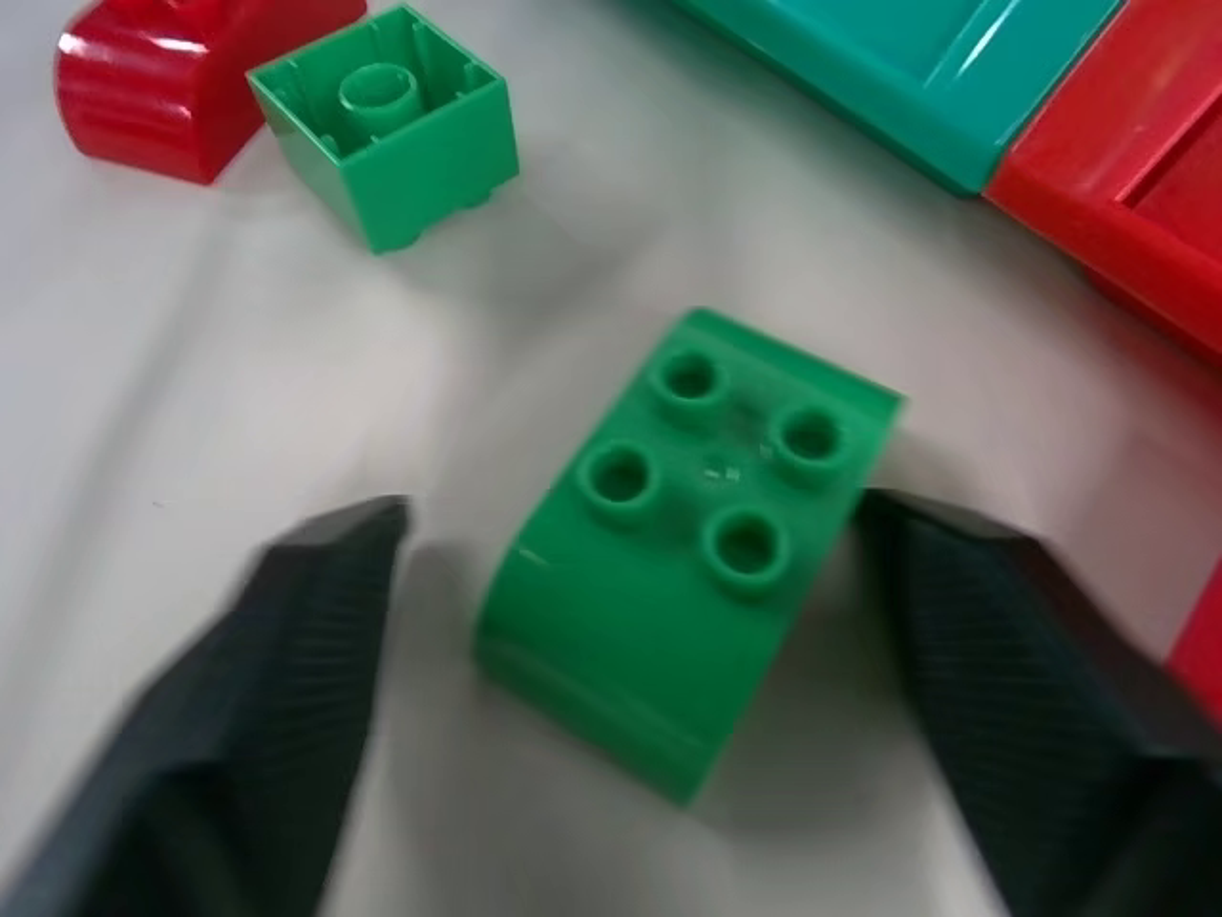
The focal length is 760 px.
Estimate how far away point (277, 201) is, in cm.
13.4
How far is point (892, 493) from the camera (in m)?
0.096
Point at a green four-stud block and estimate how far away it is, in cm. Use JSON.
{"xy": [692, 545], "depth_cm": 8.1}
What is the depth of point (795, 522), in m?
0.081
